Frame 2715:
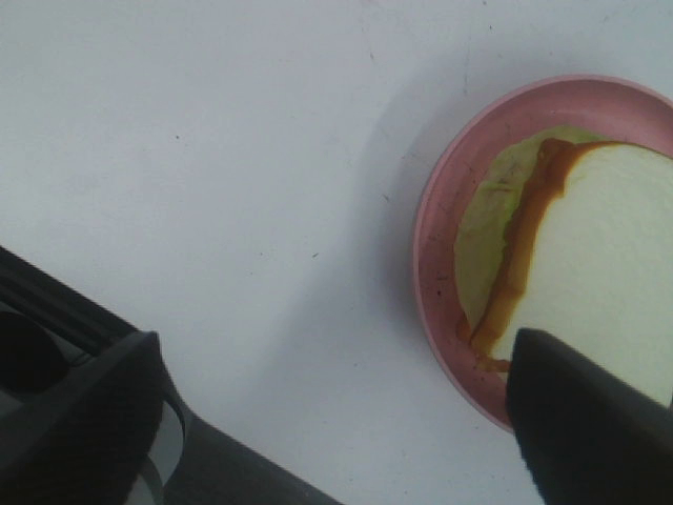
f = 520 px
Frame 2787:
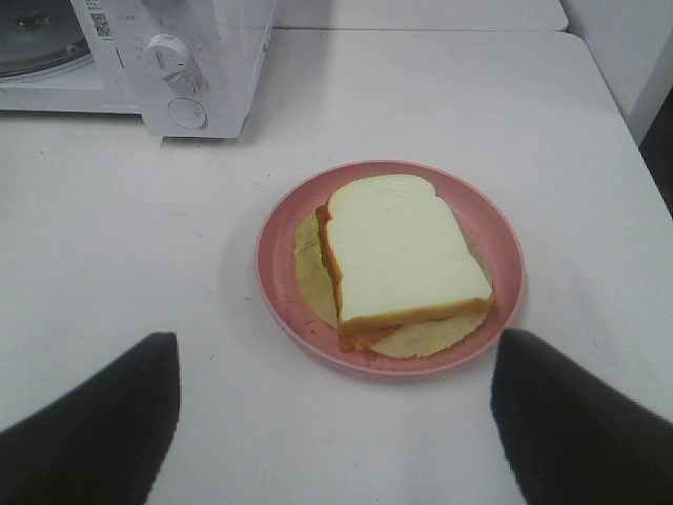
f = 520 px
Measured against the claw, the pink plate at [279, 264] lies left.
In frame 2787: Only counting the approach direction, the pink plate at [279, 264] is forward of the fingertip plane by 29.4 centimeters.
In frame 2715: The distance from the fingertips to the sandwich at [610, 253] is 21.8 centimeters.
